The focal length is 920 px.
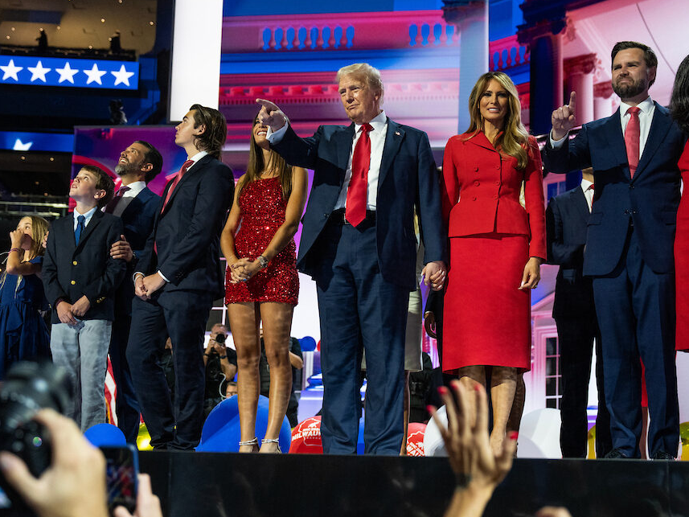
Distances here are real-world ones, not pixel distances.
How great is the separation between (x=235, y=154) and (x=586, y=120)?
8.88 feet

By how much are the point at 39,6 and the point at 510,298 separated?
27.7 ft

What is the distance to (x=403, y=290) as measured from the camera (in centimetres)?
326

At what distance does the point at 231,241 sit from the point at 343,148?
0.60 meters

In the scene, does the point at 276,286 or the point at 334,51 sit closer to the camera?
the point at 276,286

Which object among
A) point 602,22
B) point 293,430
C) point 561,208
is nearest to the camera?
point 561,208

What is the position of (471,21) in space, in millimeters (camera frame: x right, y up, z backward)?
(967, 1805, -7001)

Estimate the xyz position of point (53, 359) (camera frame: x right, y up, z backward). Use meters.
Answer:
(-1.28, -0.44, -4.08)

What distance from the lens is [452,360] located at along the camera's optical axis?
3233mm

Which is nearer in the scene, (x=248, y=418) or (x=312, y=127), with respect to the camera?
(x=248, y=418)

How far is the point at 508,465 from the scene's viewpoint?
126 centimetres

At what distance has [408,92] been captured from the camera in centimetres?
708

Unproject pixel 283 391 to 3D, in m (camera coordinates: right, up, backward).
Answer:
(-0.23, -0.51, -3.51)

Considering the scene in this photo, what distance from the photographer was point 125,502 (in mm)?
1277

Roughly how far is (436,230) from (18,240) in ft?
7.32

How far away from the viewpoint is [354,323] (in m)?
3.24

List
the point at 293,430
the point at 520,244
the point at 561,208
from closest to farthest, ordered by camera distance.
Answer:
the point at 520,244 → the point at 561,208 → the point at 293,430

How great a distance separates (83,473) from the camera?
3.44ft

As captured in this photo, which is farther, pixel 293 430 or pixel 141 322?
pixel 293 430

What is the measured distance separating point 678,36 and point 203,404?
440 cm

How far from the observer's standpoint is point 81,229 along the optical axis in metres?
4.13

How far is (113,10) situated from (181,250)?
23.7 feet

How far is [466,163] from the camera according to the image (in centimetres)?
333
